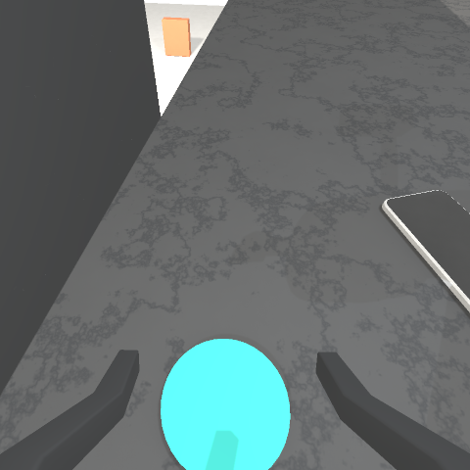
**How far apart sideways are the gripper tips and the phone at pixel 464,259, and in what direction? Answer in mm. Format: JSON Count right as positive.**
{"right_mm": 221}

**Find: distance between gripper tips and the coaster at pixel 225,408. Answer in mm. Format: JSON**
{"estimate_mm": 81}

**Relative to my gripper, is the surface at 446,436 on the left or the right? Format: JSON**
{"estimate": "right"}

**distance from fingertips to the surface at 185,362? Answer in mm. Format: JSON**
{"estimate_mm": 88}

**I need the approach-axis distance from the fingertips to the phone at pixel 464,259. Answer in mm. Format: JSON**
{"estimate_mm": 131}

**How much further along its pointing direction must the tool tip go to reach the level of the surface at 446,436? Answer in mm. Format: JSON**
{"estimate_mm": 34}

